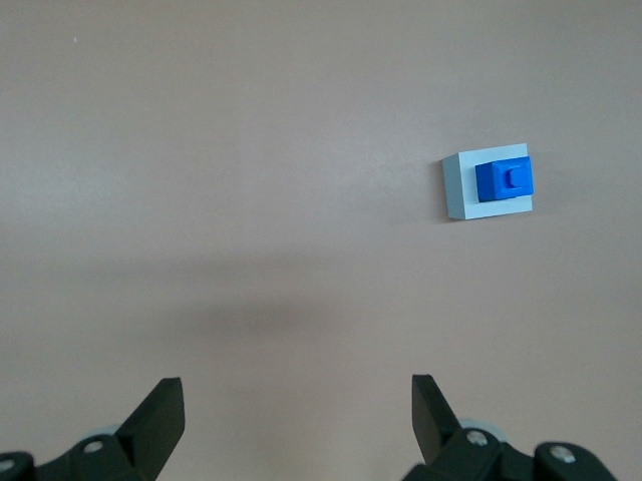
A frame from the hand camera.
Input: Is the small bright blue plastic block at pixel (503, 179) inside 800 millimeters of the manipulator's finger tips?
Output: Yes.
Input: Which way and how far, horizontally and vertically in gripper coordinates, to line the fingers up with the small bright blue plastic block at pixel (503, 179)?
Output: Right by 219 millimeters, up by 87 millimeters.
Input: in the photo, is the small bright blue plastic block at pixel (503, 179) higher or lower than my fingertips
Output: Higher.
